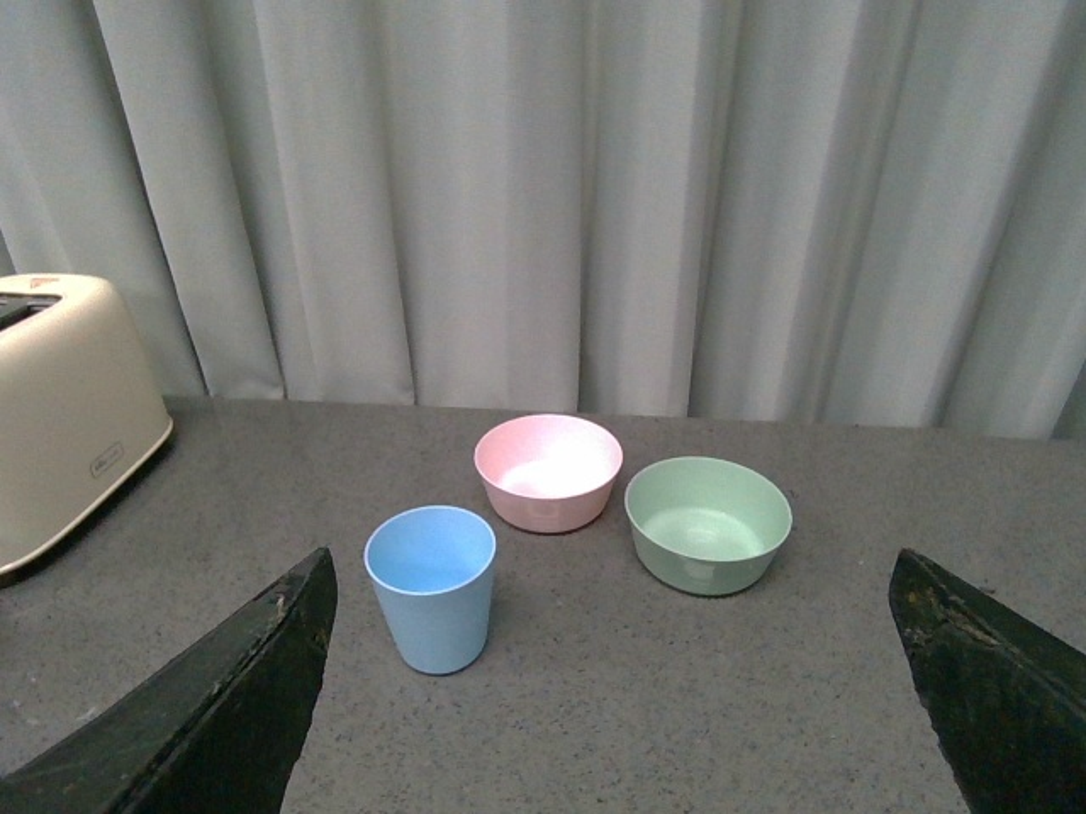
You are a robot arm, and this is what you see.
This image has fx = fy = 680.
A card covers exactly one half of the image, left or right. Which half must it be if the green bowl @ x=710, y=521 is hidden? right
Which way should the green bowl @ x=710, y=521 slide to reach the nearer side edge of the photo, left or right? right
